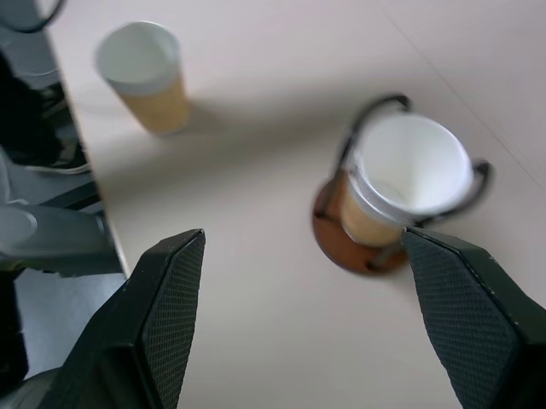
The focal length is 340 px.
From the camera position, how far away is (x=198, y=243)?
0.320 feet

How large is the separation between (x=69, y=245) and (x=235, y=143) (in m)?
0.250

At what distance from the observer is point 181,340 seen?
0.078 m

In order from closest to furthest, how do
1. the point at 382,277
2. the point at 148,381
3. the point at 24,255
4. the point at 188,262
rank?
the point at 148,381 < the point at 188,262 < the point at 382,277 < the point at 24,255

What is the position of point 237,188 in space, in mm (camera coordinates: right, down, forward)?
(-30, -15, 330)

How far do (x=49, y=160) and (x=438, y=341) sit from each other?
1.317m

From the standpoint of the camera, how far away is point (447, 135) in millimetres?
219

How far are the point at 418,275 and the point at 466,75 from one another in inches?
15.21

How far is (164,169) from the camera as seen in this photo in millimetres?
339

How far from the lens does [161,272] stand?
0.234ft

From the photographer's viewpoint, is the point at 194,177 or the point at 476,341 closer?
the point at 476,341

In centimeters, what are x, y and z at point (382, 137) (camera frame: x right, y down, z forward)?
(7.8, -4.5, 22.9)

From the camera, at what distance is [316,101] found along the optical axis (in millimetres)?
371

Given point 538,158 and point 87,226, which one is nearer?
point 538,158

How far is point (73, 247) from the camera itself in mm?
419

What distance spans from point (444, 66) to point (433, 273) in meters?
0.393

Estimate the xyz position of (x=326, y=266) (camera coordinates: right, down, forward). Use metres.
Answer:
(0.052, 0.056, 0.302)

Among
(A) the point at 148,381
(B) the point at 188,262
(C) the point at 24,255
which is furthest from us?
(C) the point at 24,255

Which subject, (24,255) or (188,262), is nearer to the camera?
(188,262)

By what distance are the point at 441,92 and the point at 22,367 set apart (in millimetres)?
559

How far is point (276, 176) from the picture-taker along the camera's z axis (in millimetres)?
335

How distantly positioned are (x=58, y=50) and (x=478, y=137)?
484mm

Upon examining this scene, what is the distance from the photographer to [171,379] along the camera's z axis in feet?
0.232
